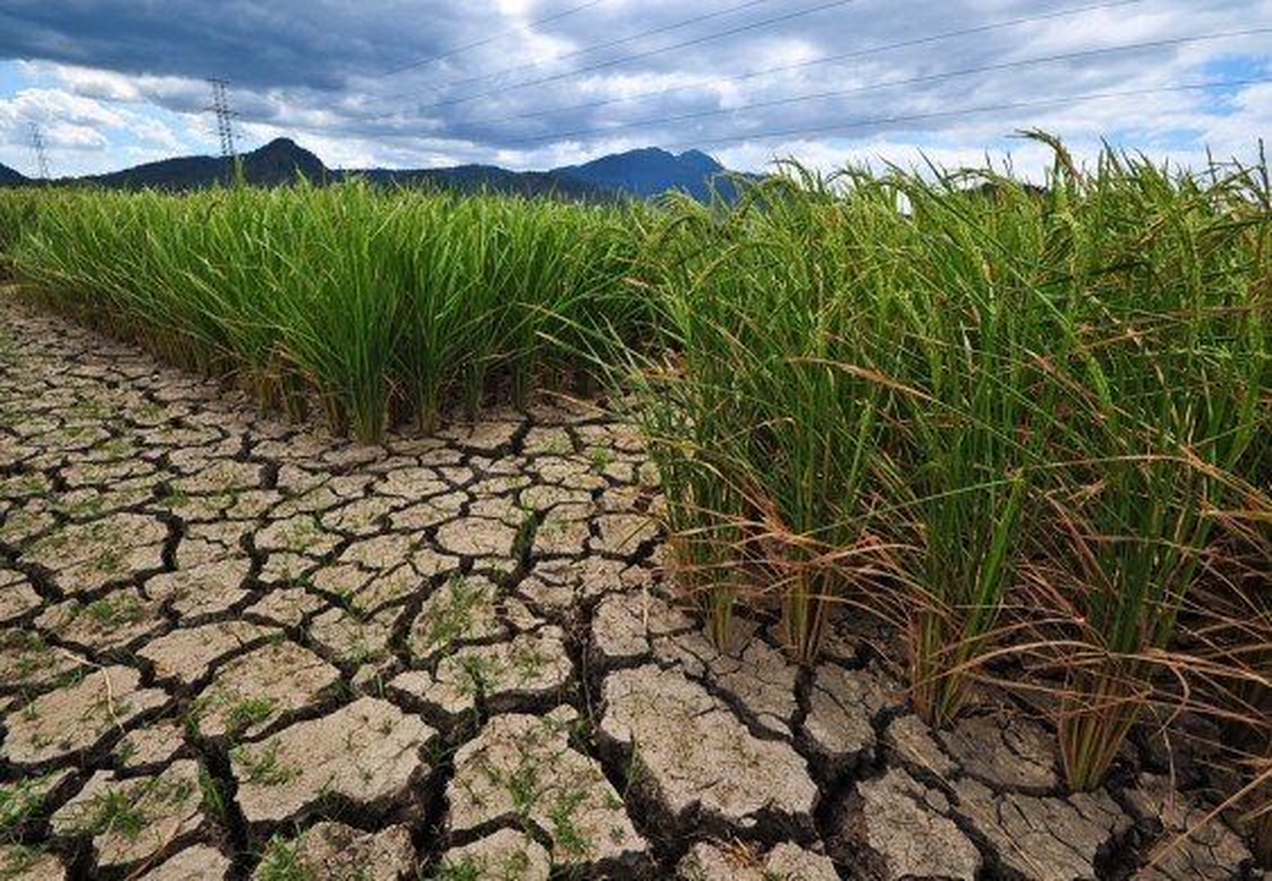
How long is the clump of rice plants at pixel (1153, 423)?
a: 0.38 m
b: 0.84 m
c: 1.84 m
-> b
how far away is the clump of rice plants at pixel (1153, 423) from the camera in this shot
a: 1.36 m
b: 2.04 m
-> a
